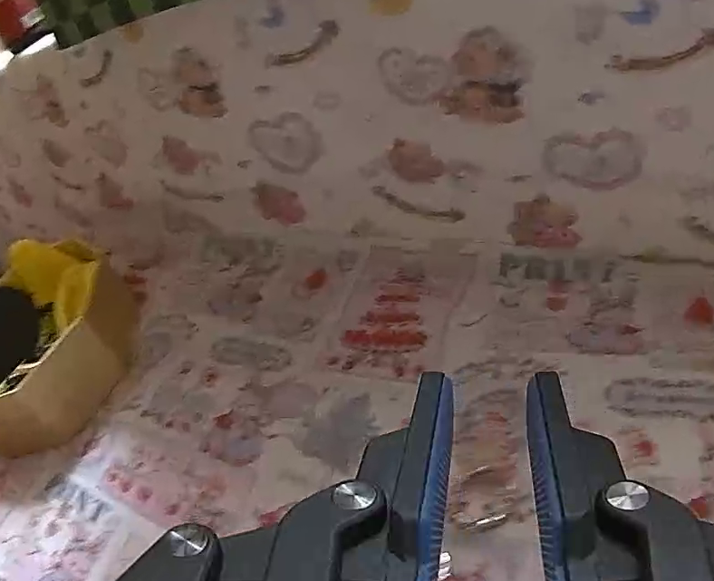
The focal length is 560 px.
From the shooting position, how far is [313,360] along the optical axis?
0.23 meters

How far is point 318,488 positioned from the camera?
7.40 inches

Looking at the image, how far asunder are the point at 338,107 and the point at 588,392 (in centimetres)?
14.5

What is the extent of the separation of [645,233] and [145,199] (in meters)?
0.28

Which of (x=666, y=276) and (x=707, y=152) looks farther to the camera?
(x=666, y=276)

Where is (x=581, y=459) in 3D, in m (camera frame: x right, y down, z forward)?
(0.036, 0.029, 0.084)

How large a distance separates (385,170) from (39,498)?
0.22m

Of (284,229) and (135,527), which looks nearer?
(135,527)

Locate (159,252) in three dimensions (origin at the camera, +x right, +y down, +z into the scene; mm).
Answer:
(-126, -21, 336)

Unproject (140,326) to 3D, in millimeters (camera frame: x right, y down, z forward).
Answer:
(-119, 21, 288)

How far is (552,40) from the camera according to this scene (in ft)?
0.52

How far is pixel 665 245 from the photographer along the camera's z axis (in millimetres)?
201

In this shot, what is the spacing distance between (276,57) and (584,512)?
0.20 m

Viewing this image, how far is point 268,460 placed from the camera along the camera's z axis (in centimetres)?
20.2

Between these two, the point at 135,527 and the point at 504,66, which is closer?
the point at 504,66

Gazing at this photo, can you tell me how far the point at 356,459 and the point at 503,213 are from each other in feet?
0.38

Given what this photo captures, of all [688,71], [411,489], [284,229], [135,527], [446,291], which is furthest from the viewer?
[284,229]

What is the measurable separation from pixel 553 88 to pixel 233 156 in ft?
0.52

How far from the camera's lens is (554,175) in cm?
19.9

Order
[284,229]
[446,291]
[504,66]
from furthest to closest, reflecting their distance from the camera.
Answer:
[284,229]
[446,291]
[504,66]

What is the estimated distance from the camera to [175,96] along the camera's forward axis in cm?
24.8

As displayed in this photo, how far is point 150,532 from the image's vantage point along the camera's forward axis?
0.19m

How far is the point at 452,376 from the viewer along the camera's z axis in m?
0.20
